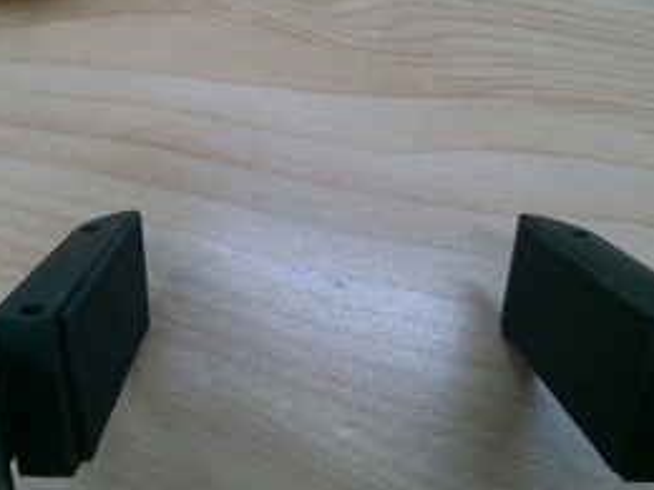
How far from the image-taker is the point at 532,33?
146 mm

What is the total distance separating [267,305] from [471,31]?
9.3 cm

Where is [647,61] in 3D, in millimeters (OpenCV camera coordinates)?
(82, -47, 145)

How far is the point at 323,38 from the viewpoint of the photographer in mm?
140

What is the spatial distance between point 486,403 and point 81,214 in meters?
0.088

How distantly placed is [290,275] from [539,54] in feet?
0.293

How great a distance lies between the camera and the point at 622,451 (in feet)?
0.230

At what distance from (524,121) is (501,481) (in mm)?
80

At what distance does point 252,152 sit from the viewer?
0.122 meters

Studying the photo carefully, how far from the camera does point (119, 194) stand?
11.4 centimetres

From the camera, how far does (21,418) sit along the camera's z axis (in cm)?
6.2

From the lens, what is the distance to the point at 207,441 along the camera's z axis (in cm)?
9.4

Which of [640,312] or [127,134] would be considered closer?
[640,312]

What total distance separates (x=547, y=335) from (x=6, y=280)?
0.098 m

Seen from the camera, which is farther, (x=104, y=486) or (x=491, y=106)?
(x=491, y=106)

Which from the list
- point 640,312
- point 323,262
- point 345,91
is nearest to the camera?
point 640,312

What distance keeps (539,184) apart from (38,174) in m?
0.110

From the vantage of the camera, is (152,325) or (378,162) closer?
(152,325)

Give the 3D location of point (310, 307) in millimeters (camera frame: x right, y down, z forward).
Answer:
(-3, 12, 106)

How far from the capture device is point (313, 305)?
10.7 cm

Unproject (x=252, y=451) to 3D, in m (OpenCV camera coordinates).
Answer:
(-0.013, 0.035, 0.094)

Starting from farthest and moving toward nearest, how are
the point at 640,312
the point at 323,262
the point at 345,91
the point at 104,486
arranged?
the point at 345,91 → the point at 323,262 → the point at 104,486 → the point at 640,312

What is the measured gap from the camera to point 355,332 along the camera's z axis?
0.105 meters
